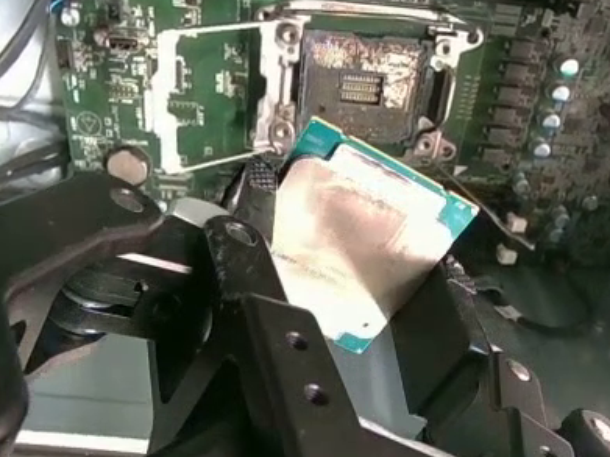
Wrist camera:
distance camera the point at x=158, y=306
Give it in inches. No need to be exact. 4
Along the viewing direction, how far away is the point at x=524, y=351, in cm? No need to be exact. 29
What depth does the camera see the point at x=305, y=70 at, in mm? 291
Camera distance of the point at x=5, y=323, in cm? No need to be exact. 7
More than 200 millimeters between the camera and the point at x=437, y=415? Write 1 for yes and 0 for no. 0
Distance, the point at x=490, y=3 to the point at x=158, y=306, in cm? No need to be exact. 23
